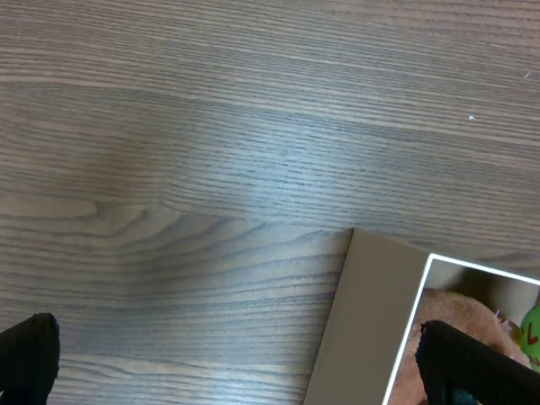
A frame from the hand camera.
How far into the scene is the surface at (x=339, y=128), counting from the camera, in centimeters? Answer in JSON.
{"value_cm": 30.3}

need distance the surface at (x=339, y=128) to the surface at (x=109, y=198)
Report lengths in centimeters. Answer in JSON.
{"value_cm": 19.1}

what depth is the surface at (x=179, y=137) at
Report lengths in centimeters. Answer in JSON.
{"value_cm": 28.1}

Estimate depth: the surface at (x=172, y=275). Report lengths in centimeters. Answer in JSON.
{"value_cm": 28.8}

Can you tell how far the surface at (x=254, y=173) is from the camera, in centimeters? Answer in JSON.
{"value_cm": 29.3}

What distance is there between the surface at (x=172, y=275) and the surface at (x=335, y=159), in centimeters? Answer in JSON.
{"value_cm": 16.2}

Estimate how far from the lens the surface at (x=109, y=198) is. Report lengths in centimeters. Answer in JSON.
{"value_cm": 27.5}

